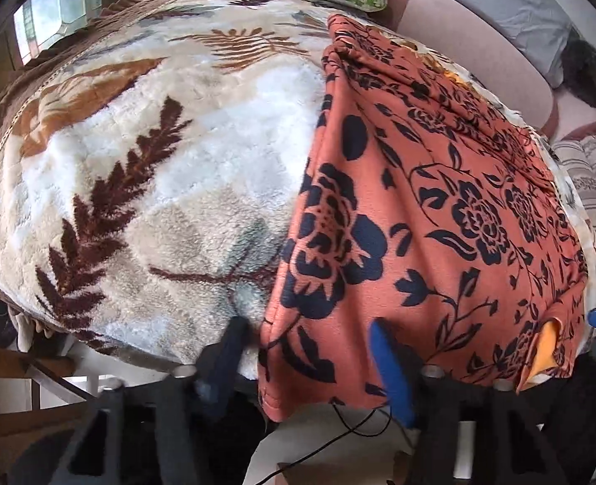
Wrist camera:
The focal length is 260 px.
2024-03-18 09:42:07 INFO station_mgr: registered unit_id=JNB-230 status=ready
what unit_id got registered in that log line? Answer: JNB-230
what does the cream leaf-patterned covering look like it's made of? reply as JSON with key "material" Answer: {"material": "soft plush fabric"}
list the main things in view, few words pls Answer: Floral fabric, leaf-patterned blanket, cushions, gripper fingers, a cable
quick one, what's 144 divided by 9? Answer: 16
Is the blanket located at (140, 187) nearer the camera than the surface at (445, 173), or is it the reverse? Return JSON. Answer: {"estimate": "blanket located at (140, 187)"}
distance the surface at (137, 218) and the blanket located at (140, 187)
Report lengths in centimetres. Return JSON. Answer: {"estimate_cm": 1.7}
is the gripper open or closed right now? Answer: The gripper is open, with a clear gap between its fingers.
